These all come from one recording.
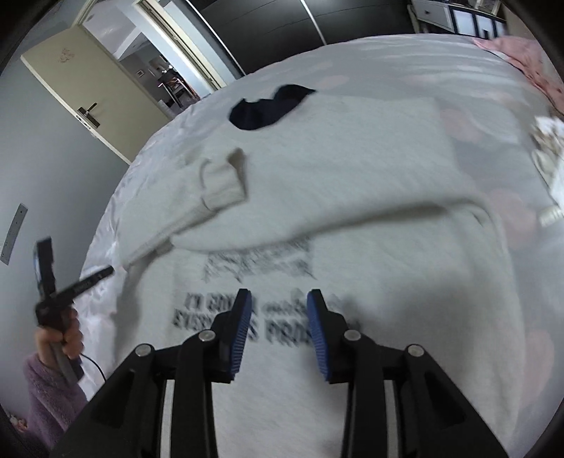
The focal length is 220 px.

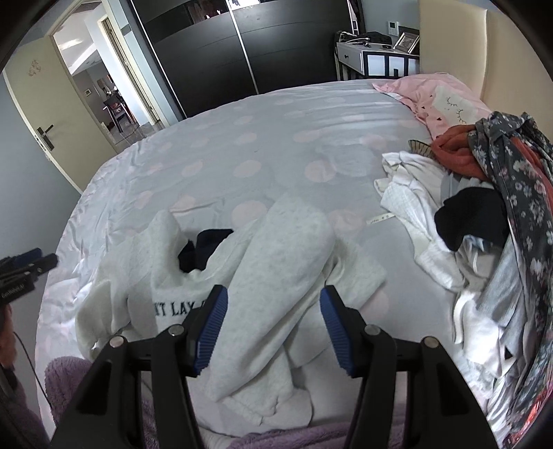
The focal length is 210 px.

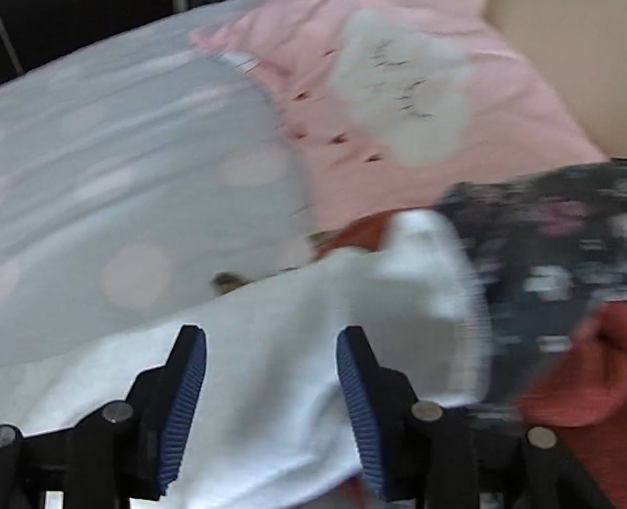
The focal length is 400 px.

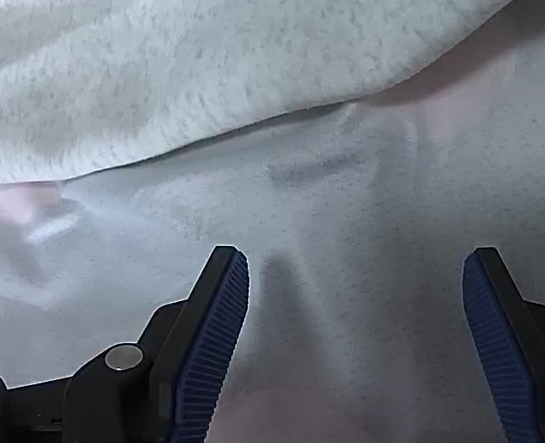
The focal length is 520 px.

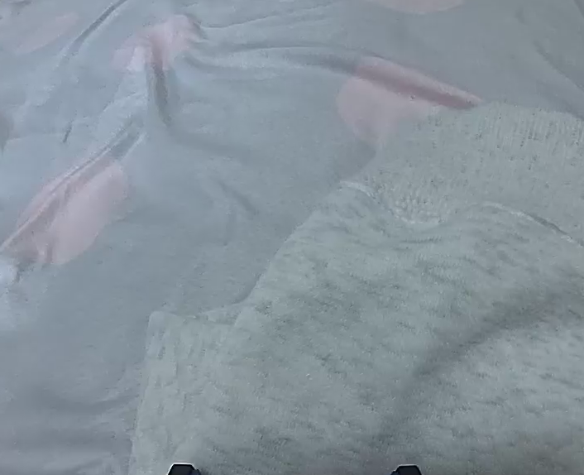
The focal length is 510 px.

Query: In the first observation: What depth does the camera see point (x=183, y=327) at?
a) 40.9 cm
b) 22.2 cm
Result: b
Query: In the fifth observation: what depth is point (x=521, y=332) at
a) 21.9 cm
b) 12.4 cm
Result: b
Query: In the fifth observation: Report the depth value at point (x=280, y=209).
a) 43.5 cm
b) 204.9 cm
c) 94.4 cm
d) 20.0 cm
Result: d
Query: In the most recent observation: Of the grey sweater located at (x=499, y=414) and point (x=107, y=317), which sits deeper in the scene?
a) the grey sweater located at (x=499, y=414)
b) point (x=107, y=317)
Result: b
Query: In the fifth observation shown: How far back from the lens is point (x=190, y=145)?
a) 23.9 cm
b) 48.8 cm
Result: a
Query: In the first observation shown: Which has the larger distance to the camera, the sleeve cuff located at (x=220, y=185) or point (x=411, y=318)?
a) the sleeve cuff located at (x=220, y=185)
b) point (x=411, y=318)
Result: a
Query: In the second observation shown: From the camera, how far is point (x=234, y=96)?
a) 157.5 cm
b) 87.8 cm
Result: a
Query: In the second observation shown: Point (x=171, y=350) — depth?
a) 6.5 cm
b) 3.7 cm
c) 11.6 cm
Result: a
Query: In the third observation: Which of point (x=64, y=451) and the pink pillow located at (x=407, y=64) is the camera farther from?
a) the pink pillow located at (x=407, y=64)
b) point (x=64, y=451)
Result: a
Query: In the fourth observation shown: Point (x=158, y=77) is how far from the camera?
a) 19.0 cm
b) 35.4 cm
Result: a
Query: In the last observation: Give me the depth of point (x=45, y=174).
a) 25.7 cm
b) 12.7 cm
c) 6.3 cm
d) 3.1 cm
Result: a
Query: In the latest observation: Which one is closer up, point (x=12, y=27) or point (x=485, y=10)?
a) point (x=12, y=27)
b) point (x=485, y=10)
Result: b
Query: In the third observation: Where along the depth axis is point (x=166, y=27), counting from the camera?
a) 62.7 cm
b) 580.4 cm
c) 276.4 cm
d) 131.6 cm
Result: a
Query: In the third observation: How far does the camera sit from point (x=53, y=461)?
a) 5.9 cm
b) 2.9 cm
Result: a
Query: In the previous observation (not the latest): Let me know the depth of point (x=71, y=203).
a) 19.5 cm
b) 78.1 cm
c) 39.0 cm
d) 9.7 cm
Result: a
